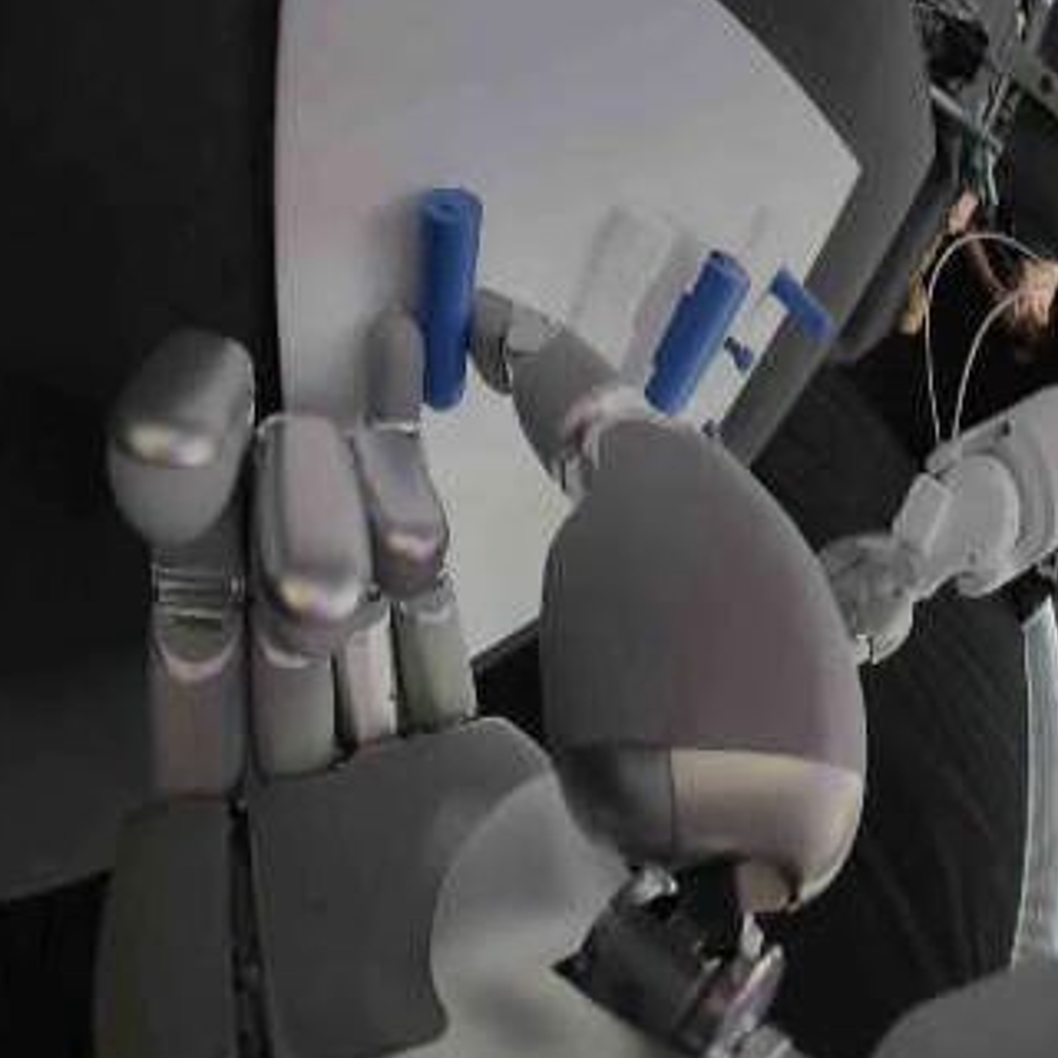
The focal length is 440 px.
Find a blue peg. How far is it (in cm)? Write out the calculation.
Location: (444, 292)
Opposite edges: (443, 408), (450, 190)
Span in pixels = √((450 − 443)² + (408 − 190)²) = 218 px
Real span ≈ 5.6 cm
Distance from the camera = focal length × real span ÷ span in pixels = 440 × 5.6 ÷ 218 = 11.3 cm
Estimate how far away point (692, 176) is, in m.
0.148
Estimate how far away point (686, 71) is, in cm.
11.5
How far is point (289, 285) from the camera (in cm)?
9.7
